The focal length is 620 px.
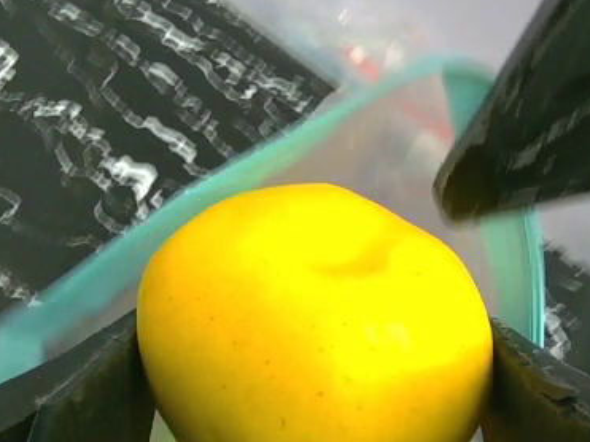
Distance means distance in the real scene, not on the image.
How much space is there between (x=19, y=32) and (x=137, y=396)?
48.4cm

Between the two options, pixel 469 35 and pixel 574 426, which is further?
pixel 469 35

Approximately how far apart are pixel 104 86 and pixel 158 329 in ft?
1.457

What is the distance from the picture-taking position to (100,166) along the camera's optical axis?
461 mm

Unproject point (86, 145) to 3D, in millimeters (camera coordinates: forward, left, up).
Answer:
(470, 153, 55)

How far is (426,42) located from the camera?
0.642 m

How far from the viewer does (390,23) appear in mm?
654

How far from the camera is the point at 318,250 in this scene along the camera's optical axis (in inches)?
4.49

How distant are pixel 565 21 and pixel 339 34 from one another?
1.861 feet

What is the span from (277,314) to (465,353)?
0.035 m

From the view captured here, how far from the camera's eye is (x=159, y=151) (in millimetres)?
492

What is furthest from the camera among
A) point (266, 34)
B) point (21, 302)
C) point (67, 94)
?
point (266, 34)

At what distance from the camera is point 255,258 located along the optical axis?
0.112 meters

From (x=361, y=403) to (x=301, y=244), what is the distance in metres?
0.031

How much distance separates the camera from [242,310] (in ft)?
0.349

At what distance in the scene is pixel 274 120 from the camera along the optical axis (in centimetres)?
56.8

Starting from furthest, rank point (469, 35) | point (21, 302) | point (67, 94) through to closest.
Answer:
point (469, 35) → point (67, 94) → point (21, 302)

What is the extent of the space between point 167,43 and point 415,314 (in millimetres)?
532

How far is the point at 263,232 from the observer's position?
0.384 ft

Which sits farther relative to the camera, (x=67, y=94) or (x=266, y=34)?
(x=266, y=34)

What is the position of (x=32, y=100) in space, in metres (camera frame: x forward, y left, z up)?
(0.482, 0.197, 0.090)

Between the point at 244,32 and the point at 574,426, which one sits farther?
the point at 244,32

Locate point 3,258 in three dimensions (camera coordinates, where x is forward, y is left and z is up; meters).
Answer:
(0.385, 0.177, -0.023)
